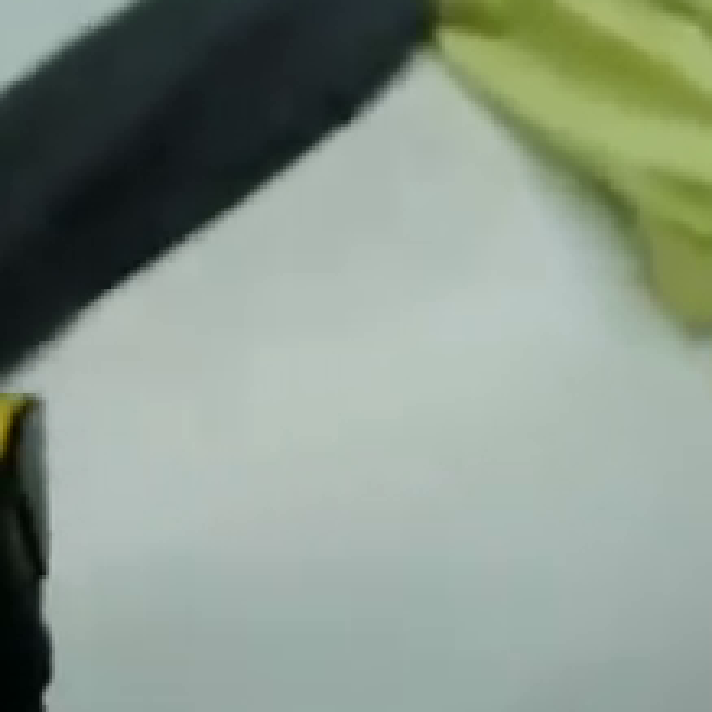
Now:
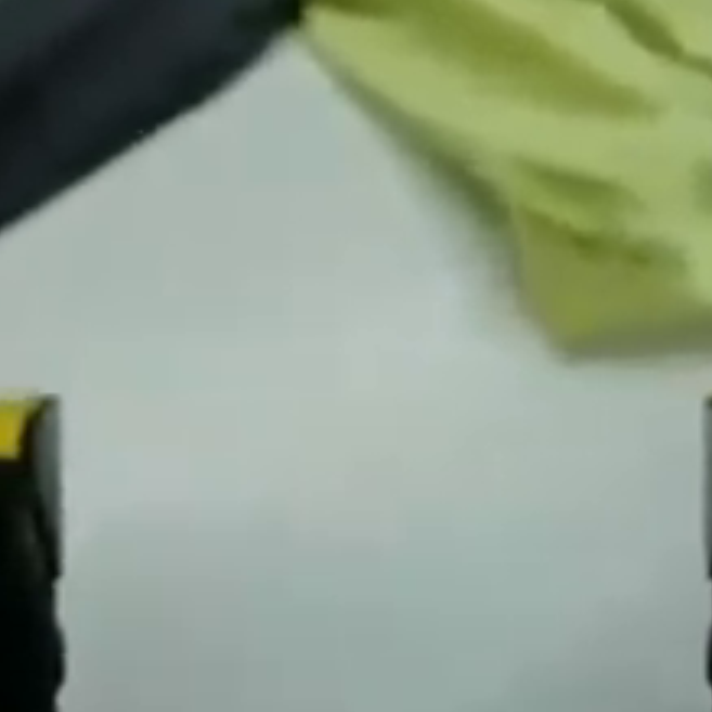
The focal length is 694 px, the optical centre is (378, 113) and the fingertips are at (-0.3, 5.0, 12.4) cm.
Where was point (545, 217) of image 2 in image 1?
[671, 221]
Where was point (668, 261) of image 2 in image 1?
out of view
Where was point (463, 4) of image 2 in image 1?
[578, 24]
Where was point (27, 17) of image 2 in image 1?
[170, 35]
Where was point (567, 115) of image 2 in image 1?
[669, 126]
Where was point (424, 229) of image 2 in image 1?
[559, 233]
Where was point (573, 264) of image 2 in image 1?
[692, 261]
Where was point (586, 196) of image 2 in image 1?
[704, 202]
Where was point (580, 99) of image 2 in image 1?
[679, 111]
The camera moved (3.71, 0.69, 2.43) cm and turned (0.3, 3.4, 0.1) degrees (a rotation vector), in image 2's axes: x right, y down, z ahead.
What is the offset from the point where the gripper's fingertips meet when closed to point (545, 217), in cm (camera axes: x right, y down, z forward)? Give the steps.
Match in image 1: (671, 221)
Lens distortion: too large to triangulate
Estimated depth ≈ 20.0 cm
Right of the camera ≈ 5.0 cm
Down from the camera ≈ 3.1 cm
Offset = (right, down, depth) − fingertips = (5.0, 3.1, 20.0) − (-0.3, 5.0, 12.4) = (5.3, -1.9, 7.6) cm
Would the fingertips close on that exact spot? no
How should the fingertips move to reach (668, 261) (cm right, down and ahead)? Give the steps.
Match in image 1: out of view, so can't triangulate
Estimated depth ≈ 19.3 cm
Right of the camera ≈ 8.7 cm
Down from the camera ≈ 4.5 cm
Offset = (right, down, depth) − fingertips = (8.7, 4.5, 19.3) − (-0.3, 5.0, 12.4) = (9.0, -0.5, 6.9) cm
Would the fingertips close on that exact spot? no
